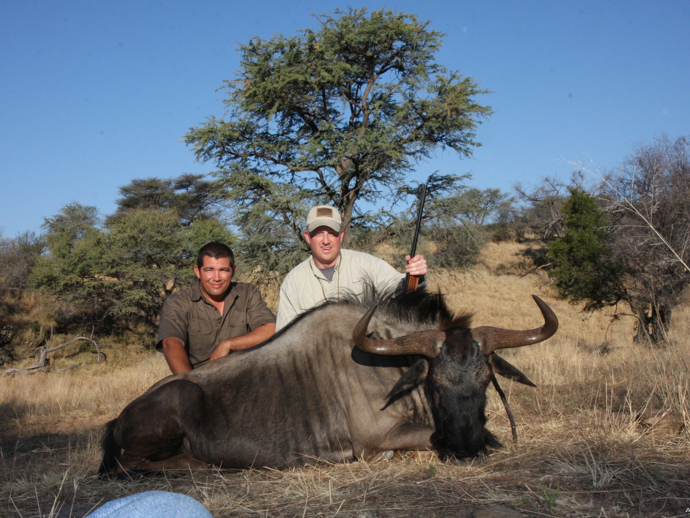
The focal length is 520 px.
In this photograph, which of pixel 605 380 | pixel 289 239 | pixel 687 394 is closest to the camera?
pixel 687 394

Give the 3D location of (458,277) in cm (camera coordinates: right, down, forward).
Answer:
(432, 71, 1977)

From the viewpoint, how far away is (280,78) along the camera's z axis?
16.1 m

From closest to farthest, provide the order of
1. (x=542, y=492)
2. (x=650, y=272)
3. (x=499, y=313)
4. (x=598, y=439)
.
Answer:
(x=542, y=492), (x=598, y=439), (x=650, y=272), (x=499, y=313)

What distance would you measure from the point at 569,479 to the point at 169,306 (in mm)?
3815

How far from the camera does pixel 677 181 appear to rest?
11.0 metres

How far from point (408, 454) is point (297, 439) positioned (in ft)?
2.72

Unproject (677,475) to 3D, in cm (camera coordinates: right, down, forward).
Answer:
(196, 127, 308)

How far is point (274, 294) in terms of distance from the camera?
1856cm

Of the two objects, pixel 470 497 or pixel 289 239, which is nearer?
pixel 470 497

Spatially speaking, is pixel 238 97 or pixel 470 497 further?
pixel 238 97

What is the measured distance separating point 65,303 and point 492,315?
55.9 ft

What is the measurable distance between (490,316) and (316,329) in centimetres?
1830

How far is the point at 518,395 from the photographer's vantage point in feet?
19.0

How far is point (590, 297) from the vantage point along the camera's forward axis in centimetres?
1295

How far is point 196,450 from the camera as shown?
380 cm

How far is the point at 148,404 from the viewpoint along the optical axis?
12.3ft

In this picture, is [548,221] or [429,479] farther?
[548,221]

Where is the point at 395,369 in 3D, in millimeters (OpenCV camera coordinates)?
(388, 859, 4033)

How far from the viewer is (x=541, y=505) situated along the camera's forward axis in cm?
271

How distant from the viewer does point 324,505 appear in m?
2.88

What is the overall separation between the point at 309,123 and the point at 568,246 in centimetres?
934

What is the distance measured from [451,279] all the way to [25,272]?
17.6 metres
